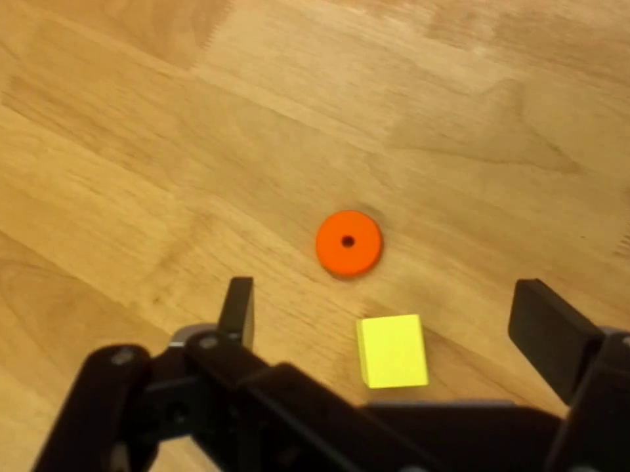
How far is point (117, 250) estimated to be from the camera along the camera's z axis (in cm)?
30.2

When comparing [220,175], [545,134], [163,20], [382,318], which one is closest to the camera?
[382,318]

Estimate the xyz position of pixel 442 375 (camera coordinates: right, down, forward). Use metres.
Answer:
(0.068, 0.075, 0.260)

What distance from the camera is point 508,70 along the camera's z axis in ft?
0.92

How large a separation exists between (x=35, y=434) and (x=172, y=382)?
25.0cm

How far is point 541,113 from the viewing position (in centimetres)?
27.3

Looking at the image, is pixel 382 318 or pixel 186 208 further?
pixel 186 208

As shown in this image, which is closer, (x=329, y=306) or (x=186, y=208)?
(x=329, y=306)

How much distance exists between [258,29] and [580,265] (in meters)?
0.23

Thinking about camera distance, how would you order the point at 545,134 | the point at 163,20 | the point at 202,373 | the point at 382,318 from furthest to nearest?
the point at 163,20 → the point at 545,134 → the point at 382,318 → the point at 202,373

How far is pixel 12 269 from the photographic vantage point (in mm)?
313

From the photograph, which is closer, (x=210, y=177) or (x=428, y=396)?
(x=428, y=396)

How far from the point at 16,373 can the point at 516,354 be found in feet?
0.99

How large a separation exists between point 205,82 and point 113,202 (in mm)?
99

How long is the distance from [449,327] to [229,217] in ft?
0.47

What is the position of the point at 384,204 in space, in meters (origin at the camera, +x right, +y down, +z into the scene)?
(0.040, -0.018, 0.279)

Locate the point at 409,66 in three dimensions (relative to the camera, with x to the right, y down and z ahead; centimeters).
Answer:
(5.6, -10.1, 29.0)

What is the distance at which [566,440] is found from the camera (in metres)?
0.08

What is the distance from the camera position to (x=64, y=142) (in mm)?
322

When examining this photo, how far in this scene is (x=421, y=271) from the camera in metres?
0.27

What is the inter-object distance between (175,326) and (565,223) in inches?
8.94

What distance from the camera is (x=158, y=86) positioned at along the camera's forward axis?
0.32 metres

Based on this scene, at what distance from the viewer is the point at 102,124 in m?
0.32
